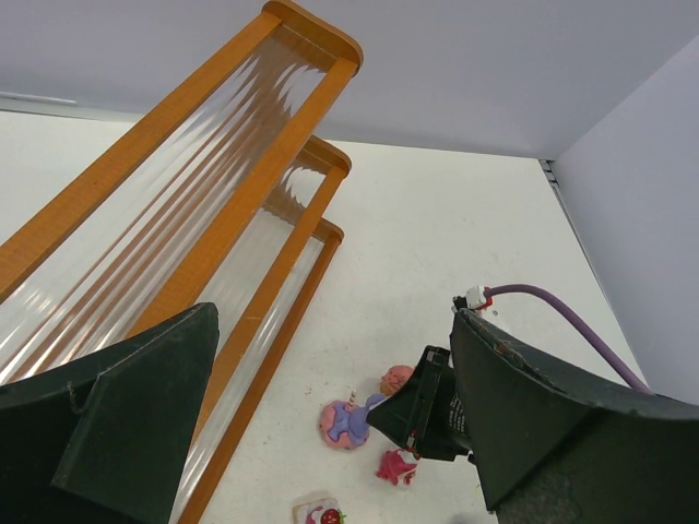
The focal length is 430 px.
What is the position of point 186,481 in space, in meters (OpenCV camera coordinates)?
(-0.174, 0.233, 0.460)

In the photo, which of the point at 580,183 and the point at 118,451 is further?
the point at 580,183

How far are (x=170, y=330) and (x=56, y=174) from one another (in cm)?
58.7

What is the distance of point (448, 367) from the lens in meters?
0.390

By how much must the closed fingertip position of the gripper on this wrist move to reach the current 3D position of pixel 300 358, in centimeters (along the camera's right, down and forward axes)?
(-5.7, 10.5, 42.1)

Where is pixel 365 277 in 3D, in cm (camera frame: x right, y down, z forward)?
(2.8, 1.7, 66.8)

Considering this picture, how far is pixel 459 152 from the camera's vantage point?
90.2cm

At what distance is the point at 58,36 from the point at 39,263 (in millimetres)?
463

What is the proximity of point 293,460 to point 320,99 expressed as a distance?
403 mm

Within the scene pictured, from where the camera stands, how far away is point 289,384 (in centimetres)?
55.0

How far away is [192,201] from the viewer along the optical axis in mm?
313

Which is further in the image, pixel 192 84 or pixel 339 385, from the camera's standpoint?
pixel 339 385

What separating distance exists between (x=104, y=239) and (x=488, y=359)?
0.860ft

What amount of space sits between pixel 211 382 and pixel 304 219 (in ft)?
0.670

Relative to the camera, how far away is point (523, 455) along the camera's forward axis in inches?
3.43

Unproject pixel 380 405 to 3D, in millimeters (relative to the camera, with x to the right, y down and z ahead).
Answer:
(35, 145, 449)

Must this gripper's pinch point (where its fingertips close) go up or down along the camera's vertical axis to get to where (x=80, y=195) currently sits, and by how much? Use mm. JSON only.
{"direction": "up", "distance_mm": 62}

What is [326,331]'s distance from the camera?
1.977 feet

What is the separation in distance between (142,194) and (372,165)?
0.545 meters

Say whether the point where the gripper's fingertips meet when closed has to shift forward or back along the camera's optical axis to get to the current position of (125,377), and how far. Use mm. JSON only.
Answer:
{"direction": "back", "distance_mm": 61}

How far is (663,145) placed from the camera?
0.800 metres

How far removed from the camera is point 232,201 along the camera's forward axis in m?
0.308

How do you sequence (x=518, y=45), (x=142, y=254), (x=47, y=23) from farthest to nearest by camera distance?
(x=518, y=45) > (x=47, y=23) > (x=142, y=254)

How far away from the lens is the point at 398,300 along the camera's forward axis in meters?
0.669

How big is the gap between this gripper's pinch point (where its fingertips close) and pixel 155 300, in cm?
15.3

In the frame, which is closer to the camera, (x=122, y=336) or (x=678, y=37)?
(x=122, y=336)

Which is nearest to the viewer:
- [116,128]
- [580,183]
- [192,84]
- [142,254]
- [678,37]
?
[142,254]
